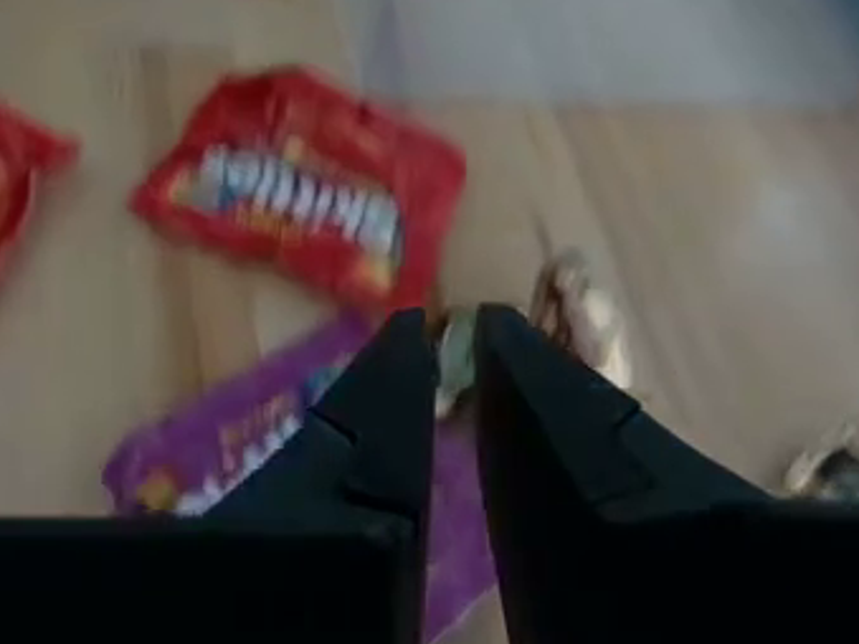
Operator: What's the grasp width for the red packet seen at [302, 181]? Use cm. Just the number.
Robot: 8.0
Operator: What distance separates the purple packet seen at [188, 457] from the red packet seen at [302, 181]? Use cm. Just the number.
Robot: 8.2
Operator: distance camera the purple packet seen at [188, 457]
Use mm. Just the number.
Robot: 179
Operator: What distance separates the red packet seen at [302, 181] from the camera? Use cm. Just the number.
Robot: 23.0
